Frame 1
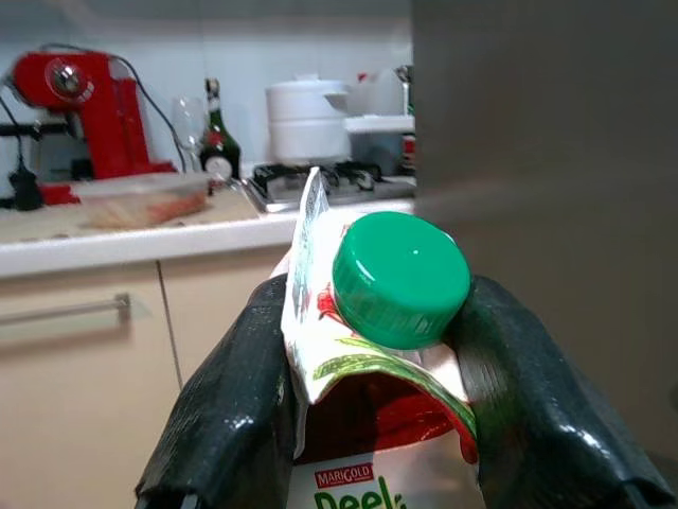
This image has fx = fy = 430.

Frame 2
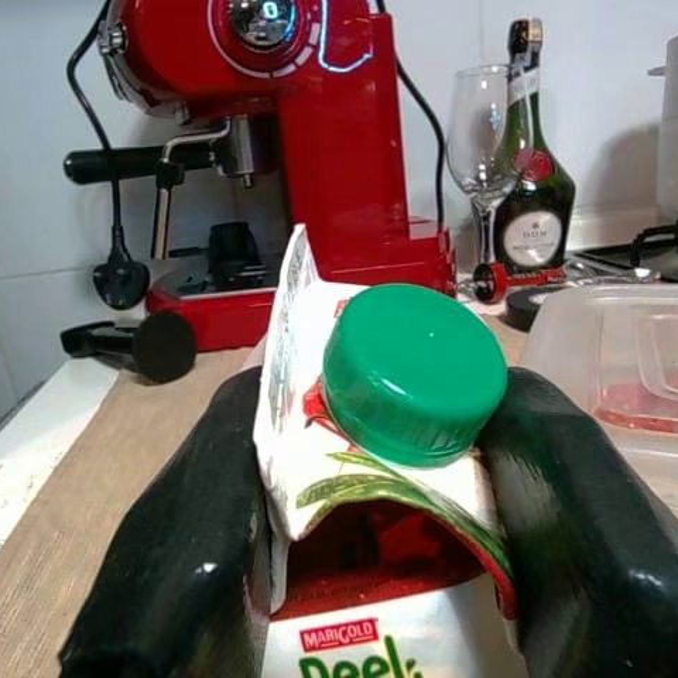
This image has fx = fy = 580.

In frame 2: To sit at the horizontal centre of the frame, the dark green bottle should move left.
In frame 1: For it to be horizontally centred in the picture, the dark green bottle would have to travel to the right.
